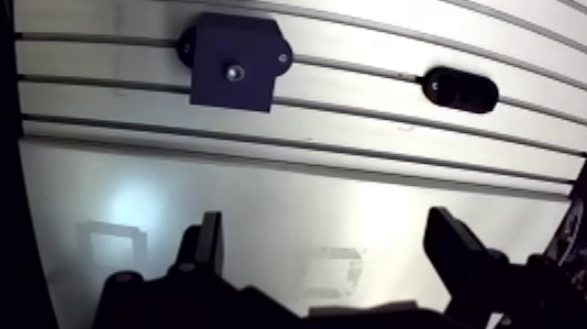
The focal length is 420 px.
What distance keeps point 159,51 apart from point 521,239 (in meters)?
0.581

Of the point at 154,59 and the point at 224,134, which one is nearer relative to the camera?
the point at 154,59

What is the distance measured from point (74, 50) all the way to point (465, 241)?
0.418 meters

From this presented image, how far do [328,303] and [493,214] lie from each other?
10.90 inches

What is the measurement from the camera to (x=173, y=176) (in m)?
0.473

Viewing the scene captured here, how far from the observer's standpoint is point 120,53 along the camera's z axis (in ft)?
1.331

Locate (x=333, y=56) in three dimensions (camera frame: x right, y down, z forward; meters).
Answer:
(0.043, -0.114, 0.436)

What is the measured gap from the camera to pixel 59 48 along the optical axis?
392mm

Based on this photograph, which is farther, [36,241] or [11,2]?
[36,241]

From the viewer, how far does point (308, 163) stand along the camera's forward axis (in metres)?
0.499

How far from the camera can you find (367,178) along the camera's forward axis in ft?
1.670

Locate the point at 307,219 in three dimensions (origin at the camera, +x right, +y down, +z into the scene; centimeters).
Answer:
(1.7, 6.8, 52.6)

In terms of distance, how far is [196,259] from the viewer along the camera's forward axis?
0.420 feet

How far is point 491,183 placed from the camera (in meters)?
0.547

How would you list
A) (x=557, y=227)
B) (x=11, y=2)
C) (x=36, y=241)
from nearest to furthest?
(x=11, y=2)
(x=36, y=241)
(x=557, y=227)

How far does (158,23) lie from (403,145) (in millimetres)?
312

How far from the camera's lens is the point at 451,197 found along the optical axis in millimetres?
534

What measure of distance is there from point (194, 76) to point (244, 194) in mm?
181

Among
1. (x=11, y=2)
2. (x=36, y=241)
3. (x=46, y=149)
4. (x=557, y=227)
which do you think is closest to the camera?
(x=11, y=2)

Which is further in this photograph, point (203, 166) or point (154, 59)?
point (203, 166)

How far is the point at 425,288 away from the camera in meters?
0.619

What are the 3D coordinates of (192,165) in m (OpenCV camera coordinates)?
(-0.113, 0.001, 0.469)

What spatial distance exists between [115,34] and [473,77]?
1.308ft
